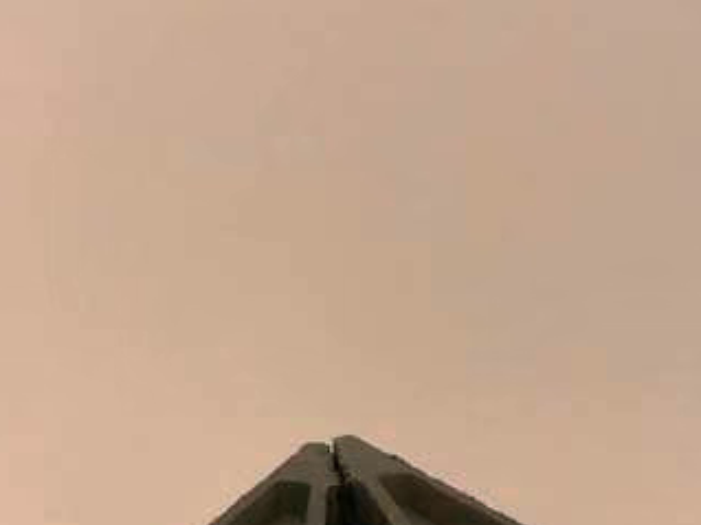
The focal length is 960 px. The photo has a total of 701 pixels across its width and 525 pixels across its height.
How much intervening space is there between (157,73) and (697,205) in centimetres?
31.0

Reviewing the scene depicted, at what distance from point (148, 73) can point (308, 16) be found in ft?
0.30

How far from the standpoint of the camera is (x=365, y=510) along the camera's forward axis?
0.11 m

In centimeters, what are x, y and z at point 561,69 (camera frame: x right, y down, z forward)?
(11.1, -10.2, 52.5)

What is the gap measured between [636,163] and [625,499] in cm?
22.0

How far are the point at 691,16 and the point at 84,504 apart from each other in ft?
1.49

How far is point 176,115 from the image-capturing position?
0.52 meters

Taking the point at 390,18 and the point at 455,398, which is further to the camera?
the point at 455,398

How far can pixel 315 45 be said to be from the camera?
20.37 inches

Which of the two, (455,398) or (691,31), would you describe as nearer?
(691,31)

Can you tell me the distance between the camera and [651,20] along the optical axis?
1.707ft

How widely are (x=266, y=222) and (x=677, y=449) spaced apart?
295 mm

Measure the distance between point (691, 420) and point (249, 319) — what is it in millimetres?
280

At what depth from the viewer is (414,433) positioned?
0.59m

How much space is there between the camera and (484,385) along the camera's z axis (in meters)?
0.58

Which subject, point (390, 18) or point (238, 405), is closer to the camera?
point (390, 18)

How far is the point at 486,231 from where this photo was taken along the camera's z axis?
0.55 m

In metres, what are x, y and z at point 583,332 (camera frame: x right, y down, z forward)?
(0.136, 0.043, 0.576)

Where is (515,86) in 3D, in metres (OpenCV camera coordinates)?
(0.087, -0.094, 0.526)

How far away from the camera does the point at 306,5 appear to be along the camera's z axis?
0.51 metres

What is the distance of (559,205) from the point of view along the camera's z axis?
0.55 metres
